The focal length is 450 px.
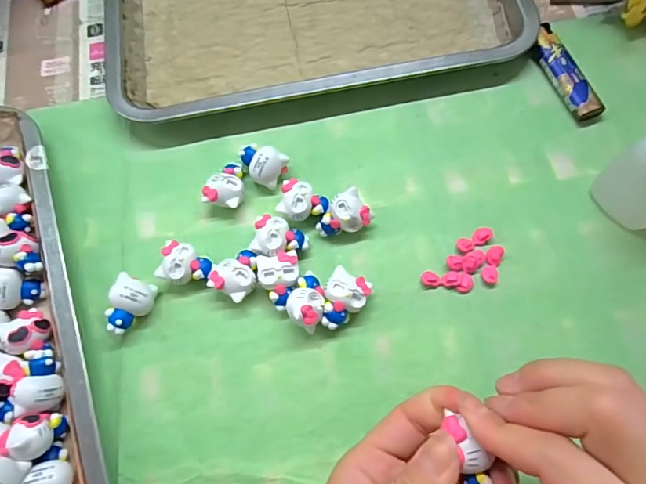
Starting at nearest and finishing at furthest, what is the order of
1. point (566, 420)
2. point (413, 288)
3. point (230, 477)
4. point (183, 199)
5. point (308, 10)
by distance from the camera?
1. point (566, 420)
2. point (230, 477)
3. point (413, 288)
4. point (183, 199)
5. point (308, 10)

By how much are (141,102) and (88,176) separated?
0.07 meters

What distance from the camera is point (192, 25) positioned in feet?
1.18

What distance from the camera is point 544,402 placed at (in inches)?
6.18

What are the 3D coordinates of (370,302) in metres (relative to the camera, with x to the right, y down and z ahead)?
(0.029, 0.037, 0.278)

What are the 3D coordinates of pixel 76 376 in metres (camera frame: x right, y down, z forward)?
(-0.139, 0.076, 0.254)

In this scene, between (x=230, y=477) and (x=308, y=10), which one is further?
(x=308, y=10)

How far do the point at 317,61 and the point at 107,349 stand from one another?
24.8 centimetres

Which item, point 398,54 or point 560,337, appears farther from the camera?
point 398,54

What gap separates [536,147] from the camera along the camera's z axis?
308 millimetres

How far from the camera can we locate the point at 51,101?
34.5cm

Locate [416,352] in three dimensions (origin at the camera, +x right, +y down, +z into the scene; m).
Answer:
(0.055, 0.065, 0.264)

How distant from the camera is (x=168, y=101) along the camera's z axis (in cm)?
33.5

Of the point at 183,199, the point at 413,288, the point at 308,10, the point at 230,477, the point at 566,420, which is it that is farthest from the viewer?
the point at 308,10

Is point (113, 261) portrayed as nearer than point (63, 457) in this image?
No

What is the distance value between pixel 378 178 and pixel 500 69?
126mm

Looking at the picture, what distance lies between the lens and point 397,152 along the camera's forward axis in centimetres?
31.0

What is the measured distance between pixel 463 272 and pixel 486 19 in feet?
0.67

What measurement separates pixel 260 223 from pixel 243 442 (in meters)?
0.13

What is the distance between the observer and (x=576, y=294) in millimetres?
272

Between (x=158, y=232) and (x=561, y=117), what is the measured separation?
28.8cm

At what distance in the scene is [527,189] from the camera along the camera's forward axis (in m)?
0.30

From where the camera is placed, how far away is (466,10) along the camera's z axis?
349mm
